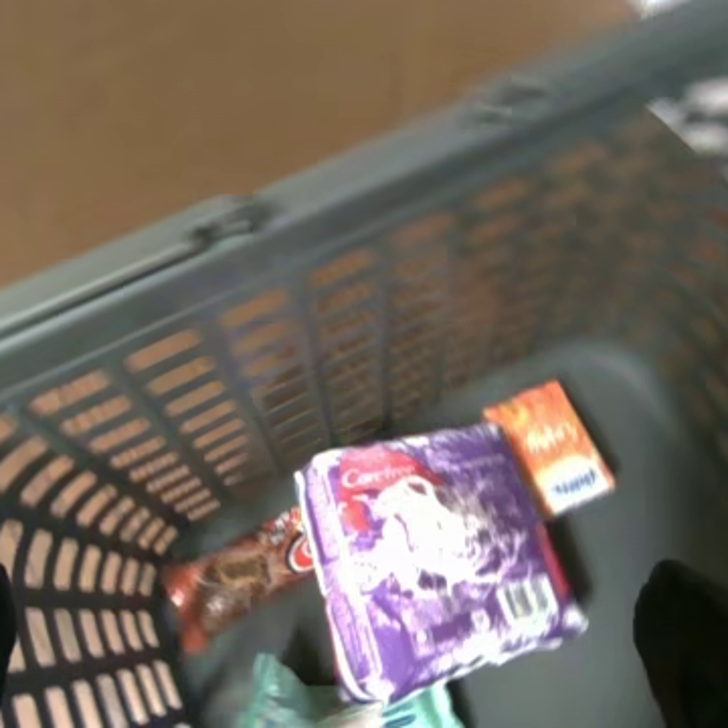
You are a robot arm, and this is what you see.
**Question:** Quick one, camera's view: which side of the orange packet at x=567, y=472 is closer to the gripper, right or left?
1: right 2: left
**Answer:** 2

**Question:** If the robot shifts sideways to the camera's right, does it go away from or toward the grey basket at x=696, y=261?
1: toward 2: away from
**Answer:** 1

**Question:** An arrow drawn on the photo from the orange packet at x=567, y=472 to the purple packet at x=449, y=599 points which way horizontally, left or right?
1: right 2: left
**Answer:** 2

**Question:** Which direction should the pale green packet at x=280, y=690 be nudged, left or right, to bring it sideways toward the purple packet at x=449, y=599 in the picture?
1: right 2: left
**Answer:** 1

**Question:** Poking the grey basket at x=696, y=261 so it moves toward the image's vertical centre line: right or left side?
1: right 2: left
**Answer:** 1

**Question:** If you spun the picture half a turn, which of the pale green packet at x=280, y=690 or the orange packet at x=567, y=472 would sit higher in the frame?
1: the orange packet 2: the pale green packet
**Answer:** 2

